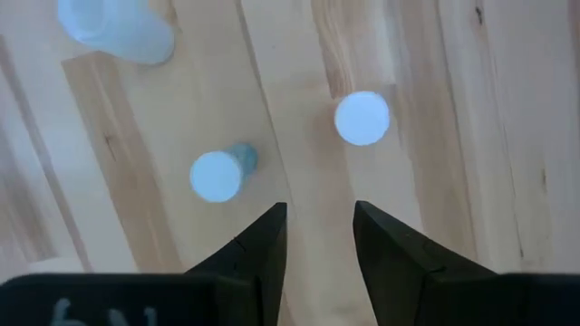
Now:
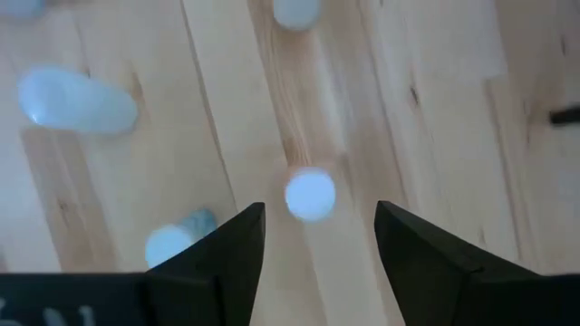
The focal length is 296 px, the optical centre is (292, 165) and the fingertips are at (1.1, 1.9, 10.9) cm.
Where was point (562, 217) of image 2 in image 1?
out of view
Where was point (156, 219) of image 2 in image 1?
[196, 149]
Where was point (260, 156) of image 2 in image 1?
[303, 85]
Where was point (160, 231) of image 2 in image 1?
[203, 158]
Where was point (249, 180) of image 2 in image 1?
[290, 112]
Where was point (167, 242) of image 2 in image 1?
[213, 165]
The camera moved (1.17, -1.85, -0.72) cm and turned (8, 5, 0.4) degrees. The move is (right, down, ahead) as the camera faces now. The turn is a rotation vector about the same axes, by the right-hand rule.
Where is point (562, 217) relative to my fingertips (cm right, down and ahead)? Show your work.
Match in image 1: out of view, so can't triangulate
Estimated depth ≈ 22.4 cm
Right of the camera ≈ 20.7 cm
Down from the camera ≈ 4.0 cm
From the fingertips = (right, down, depth) - fingertips = (20.7, 4.0, 22.4) - (1.1, 1.9, 10.9) = (19.6, 2.1, 11.5) cm
Between the fingers? no
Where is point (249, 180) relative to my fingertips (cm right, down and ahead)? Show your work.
Match in image 1: (290, 112)
Lens distortion: small
Without the rotation = (290, 112) rotated by (-8, -5, -0.4) degrees = (264, 154)
Shift in y = 154 - 180 = -26 px
Pixels from centre = 154 - 165 = -11 px
Depth = (focal length × move down - pixels from centre × move ahead) / shift = (296 × (-1.85) - (-11) × (-0.72)) / (-26) = (-547.6 - 7.92) / (-26) = -555.52 / (-26) = 21.4 cm
Right of the camera = (x - centre x) × depth / focal length = (249 - 292) × 21.4 / 296 = -3.1 cm
Down from the camera = (y - centre y) × depth / focal length = (180 - 165) × 21.4 / 296 = 1.1 cm
From the fingertips = (right, down, depth) - fingertips = (-3.1, 1.1, 21.4) - (1.1, 1.9, 10.9) = (-4.2, -0.8, 10.5) cm
Between the fingers? no
